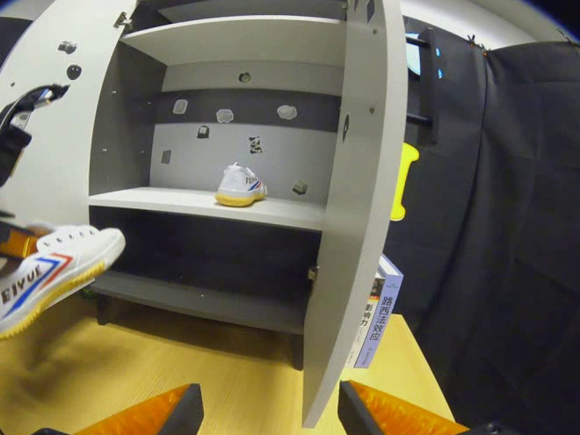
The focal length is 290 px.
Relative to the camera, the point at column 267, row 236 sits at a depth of 735 millimeters.
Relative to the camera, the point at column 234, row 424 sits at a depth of 309 millimeters.
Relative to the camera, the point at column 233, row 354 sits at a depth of 490 millimeters.
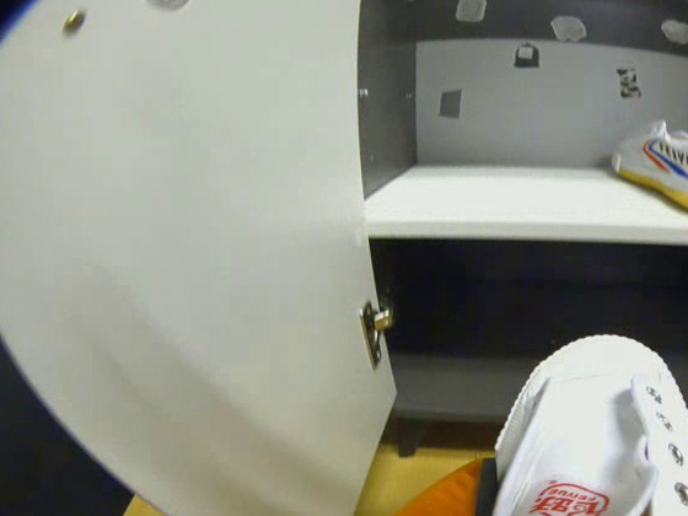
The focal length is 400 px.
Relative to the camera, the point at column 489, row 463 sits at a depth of 114 millimeters.
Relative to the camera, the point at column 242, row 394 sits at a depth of 172 millimeters.
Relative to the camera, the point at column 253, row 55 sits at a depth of 159 millimeters.
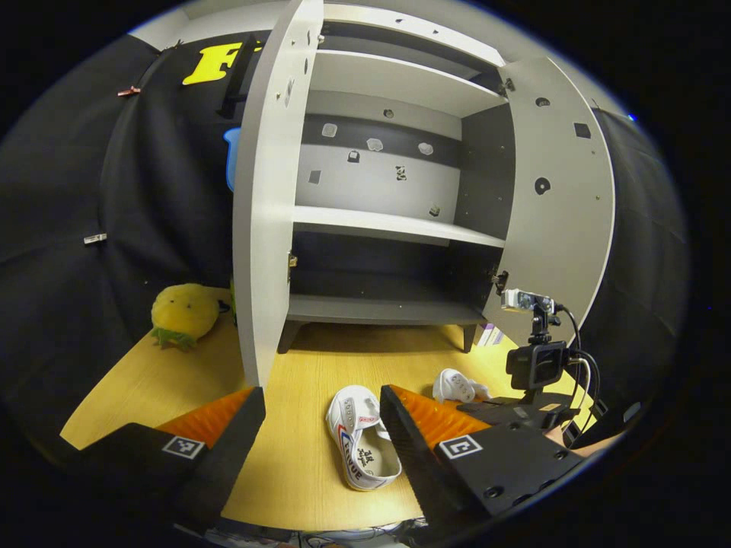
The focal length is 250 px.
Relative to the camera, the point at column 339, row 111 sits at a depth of 559 millimeters.
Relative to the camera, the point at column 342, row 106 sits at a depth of 554 millimeters.
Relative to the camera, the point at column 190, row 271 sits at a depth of 695 millimeters.
